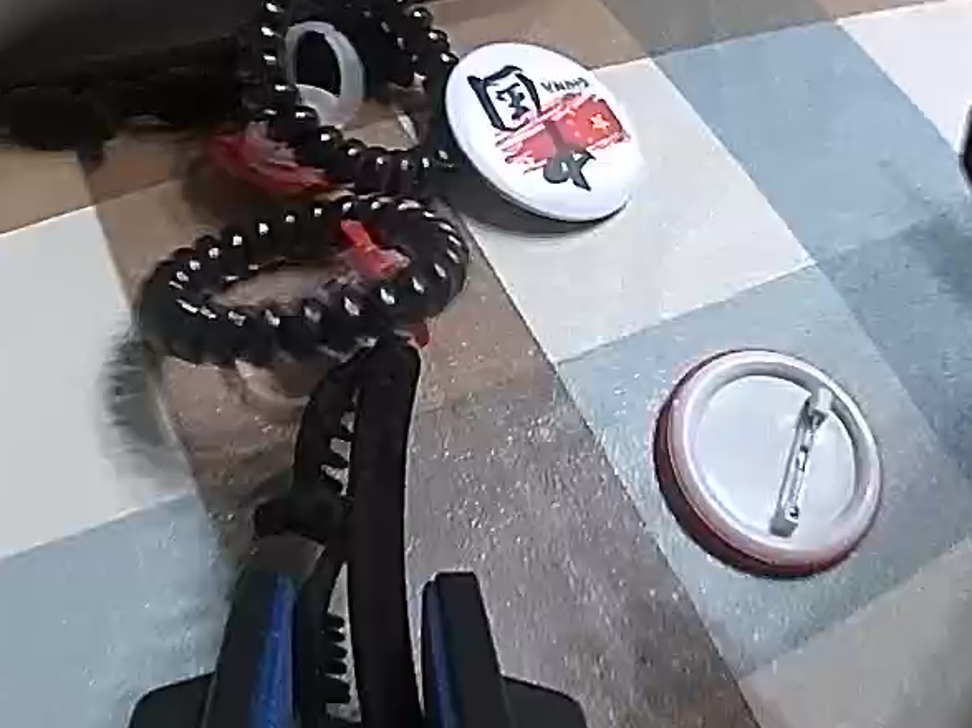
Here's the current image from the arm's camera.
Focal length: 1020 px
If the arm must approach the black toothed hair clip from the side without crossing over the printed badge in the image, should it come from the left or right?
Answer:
left
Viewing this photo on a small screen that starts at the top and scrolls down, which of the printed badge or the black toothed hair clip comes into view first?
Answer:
the printed badge
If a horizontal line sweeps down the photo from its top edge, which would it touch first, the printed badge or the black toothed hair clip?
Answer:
the printed badge
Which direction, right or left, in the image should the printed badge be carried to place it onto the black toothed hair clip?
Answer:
left
